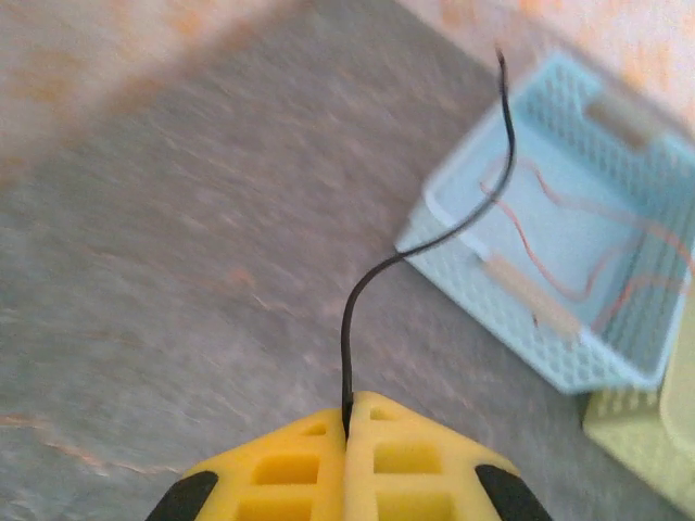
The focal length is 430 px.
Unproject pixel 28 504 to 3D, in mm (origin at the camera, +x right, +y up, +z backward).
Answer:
(-173, -134, -234)

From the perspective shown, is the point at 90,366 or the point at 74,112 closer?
the point at 90,366

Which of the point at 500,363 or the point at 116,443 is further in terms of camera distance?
the point at 500,363

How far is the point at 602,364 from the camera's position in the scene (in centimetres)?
30.0

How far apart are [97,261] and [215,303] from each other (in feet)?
0.288

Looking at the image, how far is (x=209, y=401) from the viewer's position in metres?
0.283

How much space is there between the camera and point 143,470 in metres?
0.255

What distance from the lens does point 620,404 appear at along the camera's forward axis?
0.322 metres

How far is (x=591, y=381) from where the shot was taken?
32.3 centimetres

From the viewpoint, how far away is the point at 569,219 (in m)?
0.456

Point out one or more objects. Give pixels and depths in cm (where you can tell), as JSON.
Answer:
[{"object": "black cable", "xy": [348, 348]}, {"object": "blue basket", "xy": [512, 325], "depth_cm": 33.7}, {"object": "table", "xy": [163, 270], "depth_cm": 31.2}]

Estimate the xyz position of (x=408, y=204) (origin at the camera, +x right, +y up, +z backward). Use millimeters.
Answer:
(63, 54, -405)

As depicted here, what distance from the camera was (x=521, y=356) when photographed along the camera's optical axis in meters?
0.366

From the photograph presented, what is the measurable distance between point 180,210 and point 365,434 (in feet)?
1.001

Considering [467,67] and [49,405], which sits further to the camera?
[467,67]

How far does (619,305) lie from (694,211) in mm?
121

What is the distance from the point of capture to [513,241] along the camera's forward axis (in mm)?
418

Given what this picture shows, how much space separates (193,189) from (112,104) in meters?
0.119
